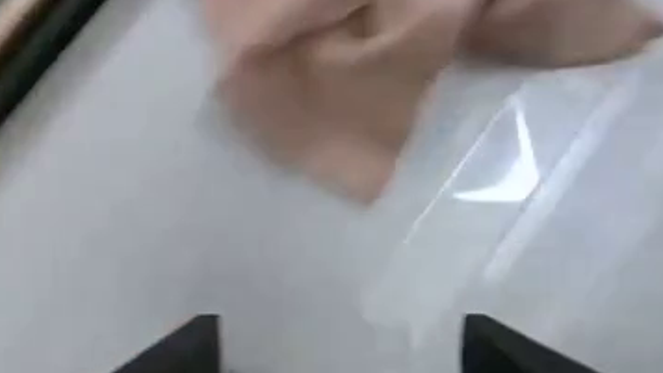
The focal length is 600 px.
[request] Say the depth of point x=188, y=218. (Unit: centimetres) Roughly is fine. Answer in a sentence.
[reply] The distance from the camera to point x=188, y=218 is 30 centimetres.
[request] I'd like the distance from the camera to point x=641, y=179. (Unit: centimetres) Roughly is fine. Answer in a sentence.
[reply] Relative to the camera, point x=641, y=179 sits at a depth of 32 centimetres.
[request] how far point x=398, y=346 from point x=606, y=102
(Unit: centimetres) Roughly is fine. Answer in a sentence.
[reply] The Euclidean distance from point x=398, y=346 to point x=606, y=102 measures 16 centimetres.
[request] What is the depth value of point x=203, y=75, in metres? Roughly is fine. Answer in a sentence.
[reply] Point x=203, y=75 sits 0.32 metres from the camera.
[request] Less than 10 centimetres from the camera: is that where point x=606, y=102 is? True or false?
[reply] false
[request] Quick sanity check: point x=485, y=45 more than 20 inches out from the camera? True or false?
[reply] false
